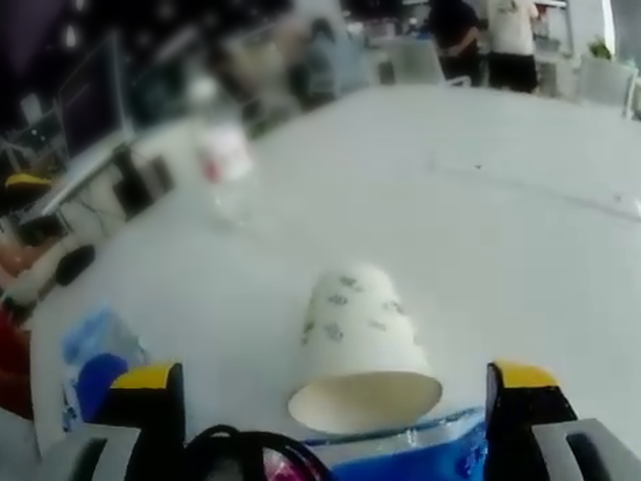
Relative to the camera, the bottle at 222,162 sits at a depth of 28.0 cm.
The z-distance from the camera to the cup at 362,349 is 10.5 cm.
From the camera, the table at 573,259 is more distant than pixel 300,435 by 3.6 cm.
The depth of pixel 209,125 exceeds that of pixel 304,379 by 15.5 cm.
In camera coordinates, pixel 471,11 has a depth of 146.2 cm.
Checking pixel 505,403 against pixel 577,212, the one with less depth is pixel 505,403.
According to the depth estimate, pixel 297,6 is 252.4 cm from the camera.
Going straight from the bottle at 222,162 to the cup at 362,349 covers 24.3 cm.
